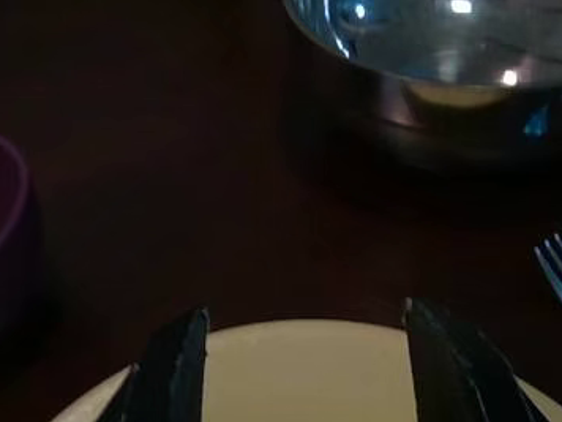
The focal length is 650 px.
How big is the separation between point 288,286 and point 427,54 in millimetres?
137

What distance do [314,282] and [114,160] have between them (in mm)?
129

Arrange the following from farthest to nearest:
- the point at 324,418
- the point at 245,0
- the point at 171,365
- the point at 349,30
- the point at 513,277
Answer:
1. the point at 245,0
2. the point at 349,30
3. the point at 513,277
4. the point at 324,418
5. the point at 171,365

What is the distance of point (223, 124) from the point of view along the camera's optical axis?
0.333 meters

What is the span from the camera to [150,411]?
7.7 cm

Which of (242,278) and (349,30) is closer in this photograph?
(242,278)

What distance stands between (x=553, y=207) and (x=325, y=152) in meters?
0.102

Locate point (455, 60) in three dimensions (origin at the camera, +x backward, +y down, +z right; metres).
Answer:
(-0.312, -0.070, 0.082)

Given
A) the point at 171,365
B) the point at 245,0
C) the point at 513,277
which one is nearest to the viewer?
the point at 171,365

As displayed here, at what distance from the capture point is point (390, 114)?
25.4 centimetres

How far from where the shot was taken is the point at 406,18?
319 millimetres

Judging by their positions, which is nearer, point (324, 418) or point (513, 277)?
point (324, 418)

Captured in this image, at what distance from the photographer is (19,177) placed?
228 mm

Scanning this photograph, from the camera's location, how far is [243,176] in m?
0.303

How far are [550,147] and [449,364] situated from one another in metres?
0.187

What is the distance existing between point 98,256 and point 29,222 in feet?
0.197

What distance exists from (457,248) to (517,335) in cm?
4.4

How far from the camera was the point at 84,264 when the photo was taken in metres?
0.273

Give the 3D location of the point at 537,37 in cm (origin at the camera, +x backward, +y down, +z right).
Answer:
(-31.0, -8.1, 12.0)

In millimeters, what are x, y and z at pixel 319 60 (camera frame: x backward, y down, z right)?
(-264, -60, 16)

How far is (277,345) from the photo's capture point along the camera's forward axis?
215mm

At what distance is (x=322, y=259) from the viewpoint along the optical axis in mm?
261
